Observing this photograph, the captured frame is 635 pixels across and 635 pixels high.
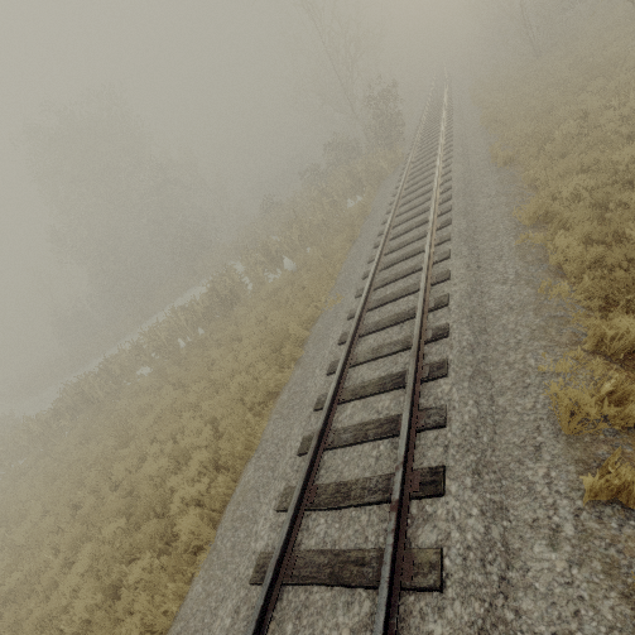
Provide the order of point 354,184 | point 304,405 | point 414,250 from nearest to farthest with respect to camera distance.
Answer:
point 304,405
point 414,250
point 354,184

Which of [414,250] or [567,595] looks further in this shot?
[414,250]

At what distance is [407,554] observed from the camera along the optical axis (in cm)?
409

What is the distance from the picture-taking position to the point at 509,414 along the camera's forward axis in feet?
17.0

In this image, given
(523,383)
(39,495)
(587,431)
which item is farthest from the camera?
(39,495)

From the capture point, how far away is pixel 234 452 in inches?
328

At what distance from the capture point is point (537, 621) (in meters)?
3.28

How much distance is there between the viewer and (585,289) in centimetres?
680

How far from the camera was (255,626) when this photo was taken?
13.5 feet

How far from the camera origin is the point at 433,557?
394cm

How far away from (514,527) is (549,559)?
0.43 meters

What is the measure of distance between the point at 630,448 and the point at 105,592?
340 inches

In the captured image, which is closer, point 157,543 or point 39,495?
point 157,543

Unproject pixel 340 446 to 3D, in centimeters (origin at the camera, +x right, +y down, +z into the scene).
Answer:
(34, 200, 611)

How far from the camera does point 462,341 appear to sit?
674 cm

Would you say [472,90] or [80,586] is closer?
[80,586]

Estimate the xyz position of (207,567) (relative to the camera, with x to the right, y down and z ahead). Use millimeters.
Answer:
(-1672, 3802, 5753)

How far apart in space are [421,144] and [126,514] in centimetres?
2230

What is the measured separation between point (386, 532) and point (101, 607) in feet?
19.7

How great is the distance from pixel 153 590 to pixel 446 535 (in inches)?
201

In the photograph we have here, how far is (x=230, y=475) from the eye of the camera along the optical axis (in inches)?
316
